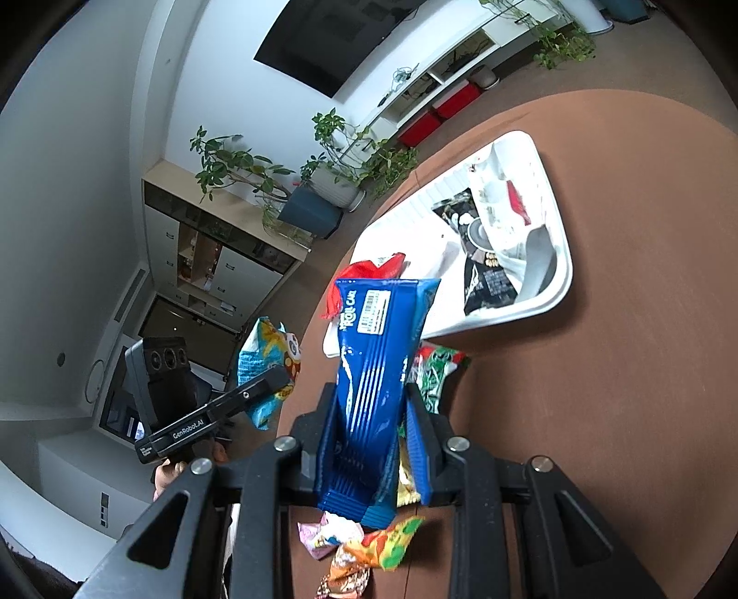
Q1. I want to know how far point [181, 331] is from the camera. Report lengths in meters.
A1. Maybe 4.203 m.

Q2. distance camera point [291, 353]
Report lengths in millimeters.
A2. It's about 204 mm away.

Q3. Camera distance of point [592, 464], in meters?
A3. Estimated at 0.092 m.

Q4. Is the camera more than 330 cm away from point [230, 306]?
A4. yes

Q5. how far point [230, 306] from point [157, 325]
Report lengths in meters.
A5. Looks like 1.553 m.

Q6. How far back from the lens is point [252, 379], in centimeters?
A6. About 18.5 cm.

